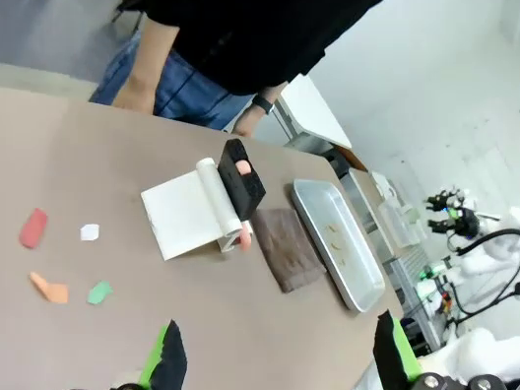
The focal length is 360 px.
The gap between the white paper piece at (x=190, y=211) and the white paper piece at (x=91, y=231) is 3.3 inches.
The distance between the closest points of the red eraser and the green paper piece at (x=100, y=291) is 3.0 inches.
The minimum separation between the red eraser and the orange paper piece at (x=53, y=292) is 1.1 inches.
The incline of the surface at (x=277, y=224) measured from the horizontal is 4 degrees.
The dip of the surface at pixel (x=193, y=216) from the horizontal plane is 56 degrees.
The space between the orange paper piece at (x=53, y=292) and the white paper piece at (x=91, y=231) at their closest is 2.6 inches.
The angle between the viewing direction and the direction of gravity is 63 degrees.
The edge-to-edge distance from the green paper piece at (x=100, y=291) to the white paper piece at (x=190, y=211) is 3.8 inches.
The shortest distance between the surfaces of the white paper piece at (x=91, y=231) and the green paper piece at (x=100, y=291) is 2.0 inches.
